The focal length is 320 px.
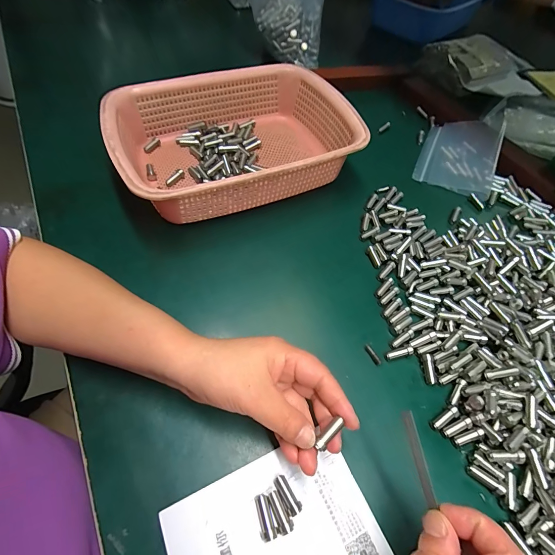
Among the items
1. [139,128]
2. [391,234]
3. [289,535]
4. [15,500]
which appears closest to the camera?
[15,500]

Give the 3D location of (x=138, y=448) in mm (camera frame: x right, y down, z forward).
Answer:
(-108, 133, 250)

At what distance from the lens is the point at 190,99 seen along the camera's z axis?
1.471 feet

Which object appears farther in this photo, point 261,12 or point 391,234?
point 261,12

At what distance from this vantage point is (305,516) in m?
0.237

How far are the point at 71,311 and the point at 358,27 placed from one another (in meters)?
1.184

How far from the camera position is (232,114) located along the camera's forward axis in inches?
19.34

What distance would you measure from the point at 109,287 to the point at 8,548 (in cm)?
16.7

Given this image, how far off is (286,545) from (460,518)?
11.9cm

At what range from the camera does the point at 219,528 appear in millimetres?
226

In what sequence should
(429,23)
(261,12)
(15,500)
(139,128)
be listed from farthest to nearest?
(429,23) > (261,12) > (139,128) > (15,500)

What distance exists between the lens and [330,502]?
0.243 meters

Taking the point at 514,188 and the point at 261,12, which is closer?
the point at 514,188

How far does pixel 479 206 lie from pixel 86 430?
525 millimetres

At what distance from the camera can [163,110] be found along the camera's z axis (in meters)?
0.444

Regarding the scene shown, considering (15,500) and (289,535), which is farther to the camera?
(289,535)

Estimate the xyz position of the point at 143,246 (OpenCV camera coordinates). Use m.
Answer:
(-0.150, -0.034, 0.359)

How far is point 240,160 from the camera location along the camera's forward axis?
45.5 cm

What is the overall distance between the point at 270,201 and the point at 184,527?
32.8 cm

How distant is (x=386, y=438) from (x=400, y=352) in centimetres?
7.9

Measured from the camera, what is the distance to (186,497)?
23.3 cm

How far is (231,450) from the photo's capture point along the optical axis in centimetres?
25.8

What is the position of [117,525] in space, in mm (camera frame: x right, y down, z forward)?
(-112, 173, 224)
